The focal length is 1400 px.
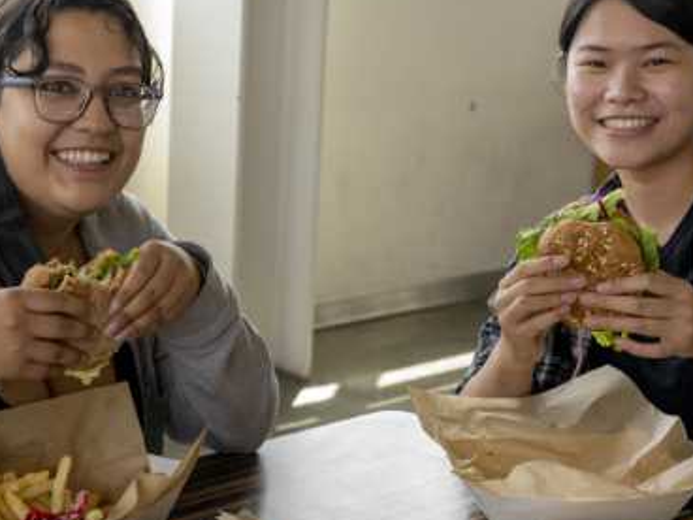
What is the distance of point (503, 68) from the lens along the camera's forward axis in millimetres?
5761

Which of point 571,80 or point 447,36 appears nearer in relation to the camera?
point 571,80

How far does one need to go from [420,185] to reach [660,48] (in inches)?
148

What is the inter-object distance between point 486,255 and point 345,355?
1.21 meters

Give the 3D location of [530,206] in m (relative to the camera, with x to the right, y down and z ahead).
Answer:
(0.79, -0.23, 6.06)

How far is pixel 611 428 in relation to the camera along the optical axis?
1.53 metres

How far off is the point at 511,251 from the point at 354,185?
1039 millimetres

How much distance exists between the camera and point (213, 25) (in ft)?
14.3

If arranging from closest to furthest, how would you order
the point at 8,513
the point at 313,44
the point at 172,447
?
the point at 8,513, the point at 172,447, the point at 313,44

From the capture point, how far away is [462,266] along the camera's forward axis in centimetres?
585

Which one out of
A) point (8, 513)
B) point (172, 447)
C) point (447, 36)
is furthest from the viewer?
point (447, 36)

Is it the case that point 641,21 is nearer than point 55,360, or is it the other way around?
point 55,360

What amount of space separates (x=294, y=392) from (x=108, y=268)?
9.60 ft

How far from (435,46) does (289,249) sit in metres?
1.30

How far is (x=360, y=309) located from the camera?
546 centimetres

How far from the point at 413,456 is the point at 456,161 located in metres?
4.09

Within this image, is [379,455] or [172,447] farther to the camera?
[172,447]

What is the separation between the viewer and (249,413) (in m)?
1.69

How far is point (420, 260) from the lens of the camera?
18.5ft

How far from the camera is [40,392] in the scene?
5.20 feet

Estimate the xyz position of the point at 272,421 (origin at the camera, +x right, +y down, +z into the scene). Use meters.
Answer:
(-0.09, 0.20, 1.74)

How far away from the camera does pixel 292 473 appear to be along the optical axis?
1.57 meters

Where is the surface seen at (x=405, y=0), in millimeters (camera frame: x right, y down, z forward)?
(223, -975, 5303)
